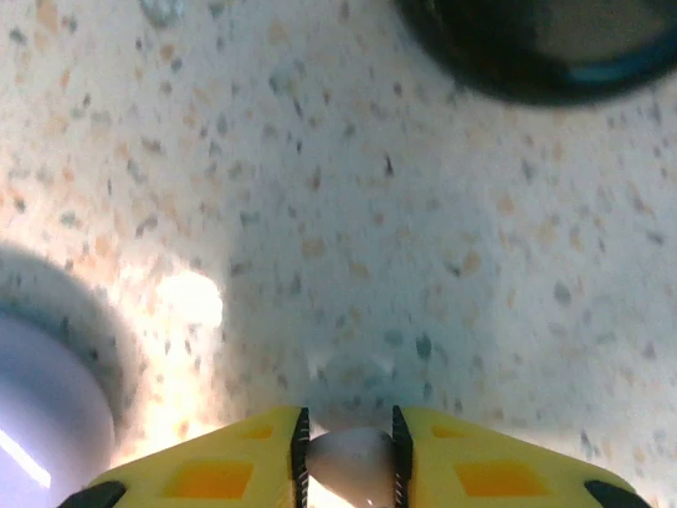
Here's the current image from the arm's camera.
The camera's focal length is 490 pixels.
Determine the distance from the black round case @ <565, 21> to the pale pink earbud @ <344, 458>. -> 73 mm.
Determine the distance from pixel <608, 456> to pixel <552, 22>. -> 84 mm.
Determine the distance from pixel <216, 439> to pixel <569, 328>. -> 64 mm.
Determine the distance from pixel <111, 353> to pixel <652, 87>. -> 105 mm.
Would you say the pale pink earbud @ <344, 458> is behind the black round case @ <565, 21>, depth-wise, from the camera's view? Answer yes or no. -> Yes.
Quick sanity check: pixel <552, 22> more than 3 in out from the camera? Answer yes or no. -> No.
